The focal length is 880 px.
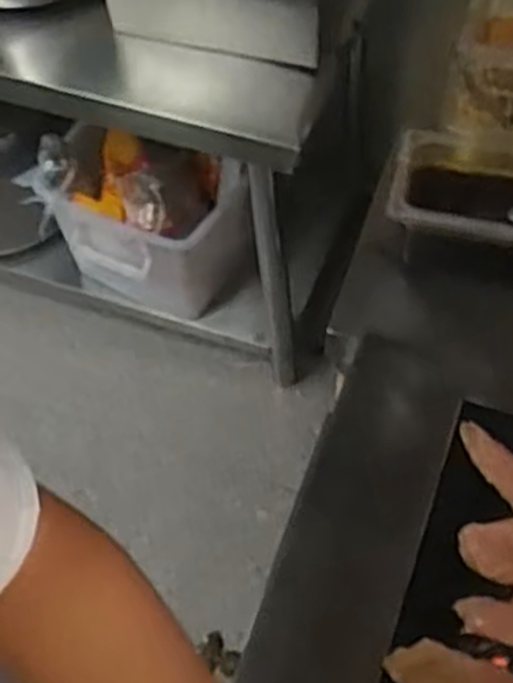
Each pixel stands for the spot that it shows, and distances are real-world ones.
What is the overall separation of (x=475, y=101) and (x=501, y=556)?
17.54 inches

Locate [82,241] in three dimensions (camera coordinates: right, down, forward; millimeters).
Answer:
(-300, -170, 1527)

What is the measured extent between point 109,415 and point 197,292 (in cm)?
30.7

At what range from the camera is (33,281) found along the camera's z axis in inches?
71.03

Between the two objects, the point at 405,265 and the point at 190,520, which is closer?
the point at 405,265

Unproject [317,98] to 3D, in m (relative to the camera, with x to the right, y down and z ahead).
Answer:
(0.076, -0.302, 1.122)

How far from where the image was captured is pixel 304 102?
109.5 centimetres

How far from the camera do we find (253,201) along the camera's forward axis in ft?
5.04

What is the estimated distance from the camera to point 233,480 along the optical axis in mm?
1657

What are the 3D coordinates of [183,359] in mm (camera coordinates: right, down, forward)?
(-147, 37, 1770)

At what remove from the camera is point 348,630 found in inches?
25.42

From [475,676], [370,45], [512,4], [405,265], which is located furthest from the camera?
[370,45]

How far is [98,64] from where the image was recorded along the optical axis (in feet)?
4.02

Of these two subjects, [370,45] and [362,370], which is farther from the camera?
[370,45]

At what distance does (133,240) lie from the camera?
4.808 feet

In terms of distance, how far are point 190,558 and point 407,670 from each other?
1013 millimetres

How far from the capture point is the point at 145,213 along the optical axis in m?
1.46

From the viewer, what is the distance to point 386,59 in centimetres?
154.9

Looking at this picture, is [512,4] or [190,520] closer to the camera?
[512,4]

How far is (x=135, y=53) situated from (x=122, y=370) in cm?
77.9

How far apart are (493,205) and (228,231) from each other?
83.6cm

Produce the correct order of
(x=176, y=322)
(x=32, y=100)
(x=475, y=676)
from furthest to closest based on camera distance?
1. (x=176, y=322)
2. (x=32, y=100)
3. (x=475, y=676)

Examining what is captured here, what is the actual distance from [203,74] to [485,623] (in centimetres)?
77.0
